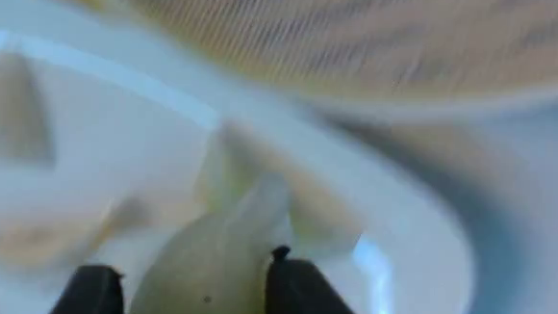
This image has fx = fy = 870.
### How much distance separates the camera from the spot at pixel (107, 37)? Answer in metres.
0.289m or so.

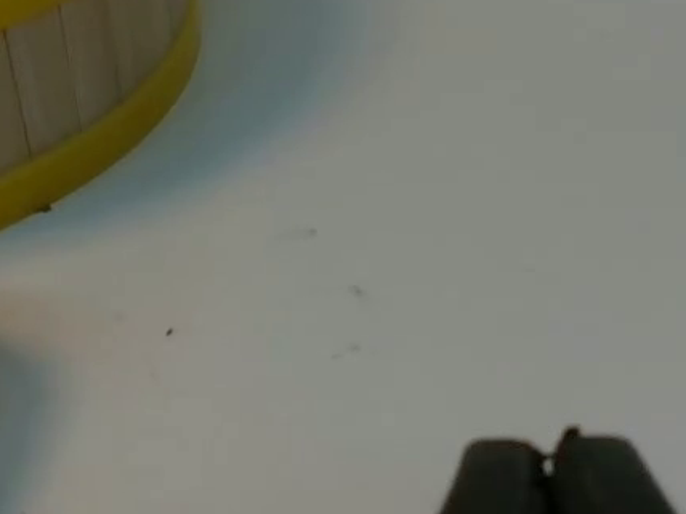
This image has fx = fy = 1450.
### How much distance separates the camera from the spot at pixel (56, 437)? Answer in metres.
0.356m or so.

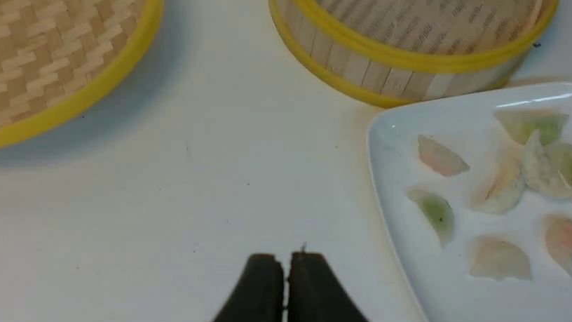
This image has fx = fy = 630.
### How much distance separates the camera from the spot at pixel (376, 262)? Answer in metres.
0.494m or so.

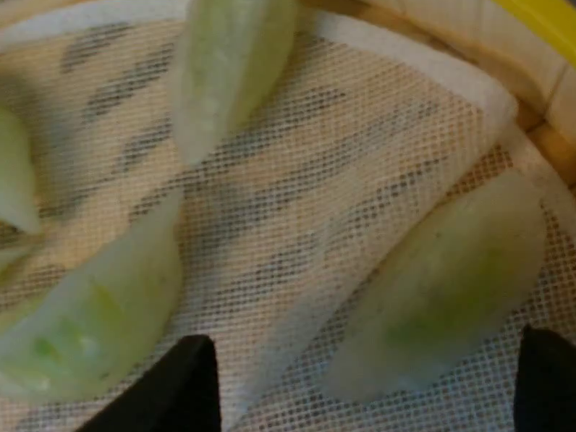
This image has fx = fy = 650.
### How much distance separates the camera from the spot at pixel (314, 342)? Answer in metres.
0.137m or so.

